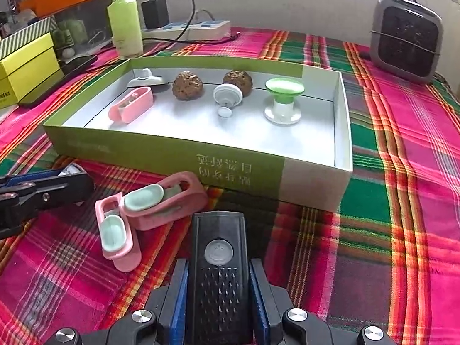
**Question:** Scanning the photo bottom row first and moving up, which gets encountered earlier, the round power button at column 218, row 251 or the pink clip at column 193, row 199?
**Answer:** the round power button

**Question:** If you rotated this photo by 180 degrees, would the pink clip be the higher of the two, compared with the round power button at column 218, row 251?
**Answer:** no

